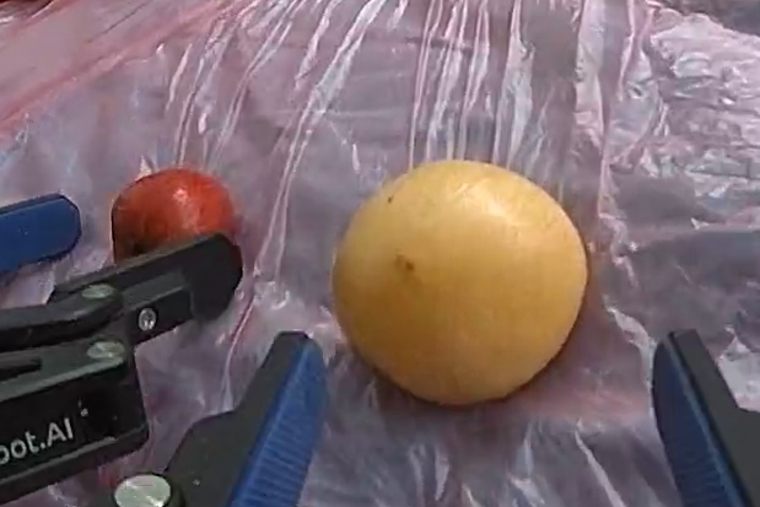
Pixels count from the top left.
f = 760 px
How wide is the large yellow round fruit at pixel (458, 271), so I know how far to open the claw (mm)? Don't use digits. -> fifty millimetres
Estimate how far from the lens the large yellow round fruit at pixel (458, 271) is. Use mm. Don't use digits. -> one hundred forty-one millimetres
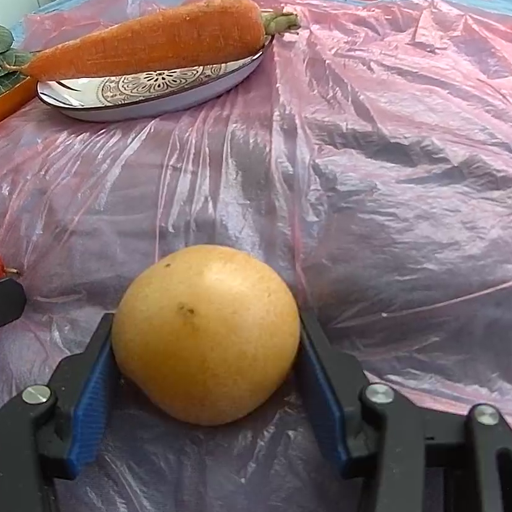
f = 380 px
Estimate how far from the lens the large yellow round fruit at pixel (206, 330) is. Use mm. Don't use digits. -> eighty-seven millimetres
